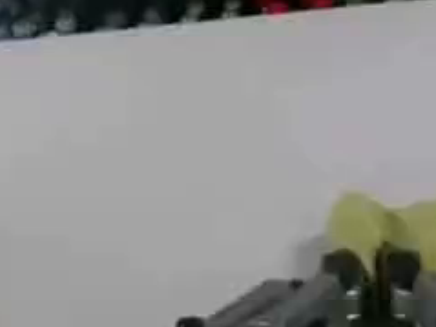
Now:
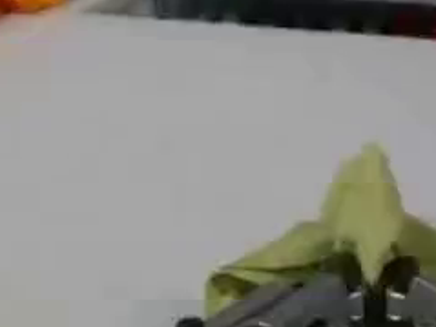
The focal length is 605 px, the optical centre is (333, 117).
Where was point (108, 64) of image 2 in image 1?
out of view
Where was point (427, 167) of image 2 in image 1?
[268, 229]
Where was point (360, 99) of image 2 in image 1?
[171, 126]
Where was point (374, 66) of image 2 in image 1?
[197, 67]
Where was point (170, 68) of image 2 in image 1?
out of view
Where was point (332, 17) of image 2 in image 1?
out of view
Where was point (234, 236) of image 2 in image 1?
out of view
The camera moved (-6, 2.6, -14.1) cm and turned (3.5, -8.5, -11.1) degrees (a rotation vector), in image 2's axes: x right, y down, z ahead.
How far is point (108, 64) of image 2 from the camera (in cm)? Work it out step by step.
Same point in image 1: out of view, so can't triangulate
Depth by eye ≈ 51.4 cm
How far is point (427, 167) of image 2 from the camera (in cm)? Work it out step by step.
Same point in image 1: (268, 229)
Lens distortion: small
Without the rotation = (268, 229) rotated by (-3.5, 8.5, 11.1) degrees = (333, 260)
Shift in x = 333 - 427 = -94 px
Pixels from centre = 333 - 333 = 0 px
Depth = (focal length · move right - pixels from centre · move ahead) / shift = (605 · (-6) - 0 · (-14.1)) / (-94) = (-3630 - 0) / (-94) = -3630 / (-94) = 38.6 cm
